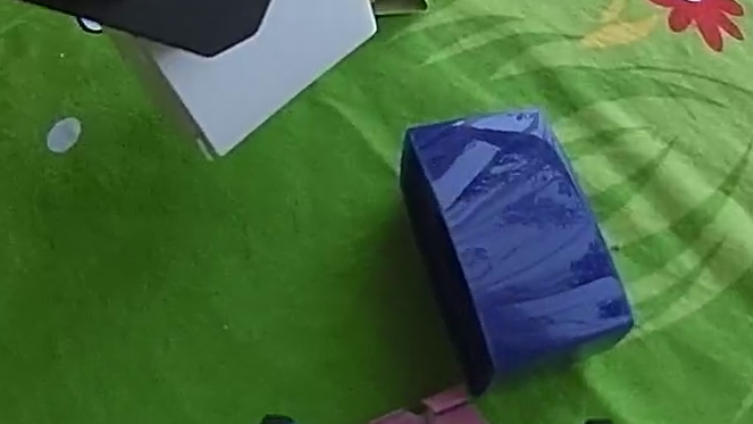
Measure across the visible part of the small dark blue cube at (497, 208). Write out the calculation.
Actual span ≈ 4.9 cm
Edges: (464, 118), (555, 361)
Span in the image = √((555 − 464)² + (361 − 118)²) = 259 px
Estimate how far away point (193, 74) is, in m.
0.105
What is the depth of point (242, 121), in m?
0.118
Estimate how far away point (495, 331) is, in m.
0.116
